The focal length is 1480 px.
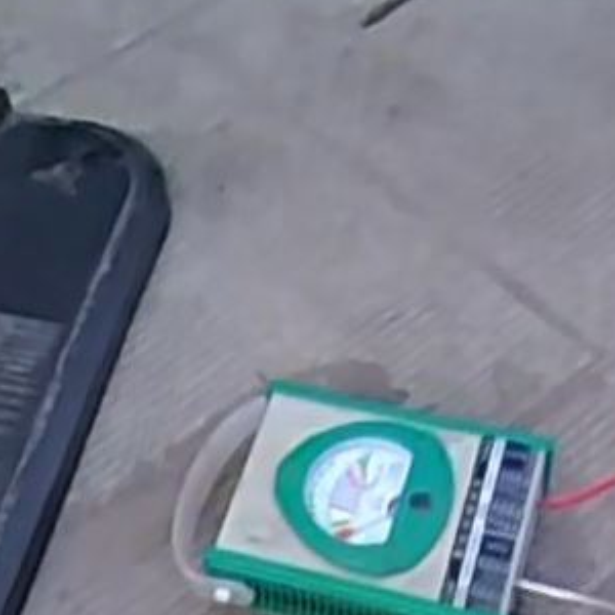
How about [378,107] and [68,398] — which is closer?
[68,398]

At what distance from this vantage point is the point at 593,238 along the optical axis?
890 mm

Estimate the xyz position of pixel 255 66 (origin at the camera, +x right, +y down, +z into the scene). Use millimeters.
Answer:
(-34, -156, 976)

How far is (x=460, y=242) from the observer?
88.2 cm

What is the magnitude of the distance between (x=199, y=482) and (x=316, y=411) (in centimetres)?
7.0

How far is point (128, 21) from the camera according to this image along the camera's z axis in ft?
3.352

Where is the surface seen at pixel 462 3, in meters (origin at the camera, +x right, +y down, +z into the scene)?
(0.105, -0.206, 1.033)

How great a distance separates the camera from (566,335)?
83.4cm

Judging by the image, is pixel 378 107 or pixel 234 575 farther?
pixel 378 107

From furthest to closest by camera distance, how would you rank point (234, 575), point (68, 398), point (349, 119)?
point (349, 119)
point (68, 398)
point (234, 575)

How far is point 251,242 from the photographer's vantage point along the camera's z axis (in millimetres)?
879

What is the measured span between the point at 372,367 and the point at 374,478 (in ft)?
0.417

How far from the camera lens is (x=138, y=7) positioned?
102.8 centimetres

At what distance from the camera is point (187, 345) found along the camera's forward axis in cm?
83.3

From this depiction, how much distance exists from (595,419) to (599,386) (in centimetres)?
2.4

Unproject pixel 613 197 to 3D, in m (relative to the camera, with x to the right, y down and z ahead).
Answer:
(0.185, -0.066, 0.913)

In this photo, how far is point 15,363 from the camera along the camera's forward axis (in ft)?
2.580

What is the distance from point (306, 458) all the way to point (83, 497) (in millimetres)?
144

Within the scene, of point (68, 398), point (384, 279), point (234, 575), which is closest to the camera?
point (234, 575)

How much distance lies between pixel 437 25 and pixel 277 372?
1.029ft

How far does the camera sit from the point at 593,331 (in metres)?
0.836

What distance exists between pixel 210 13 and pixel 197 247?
0.207 m

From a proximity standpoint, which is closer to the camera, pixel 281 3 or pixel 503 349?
pixel 503 349
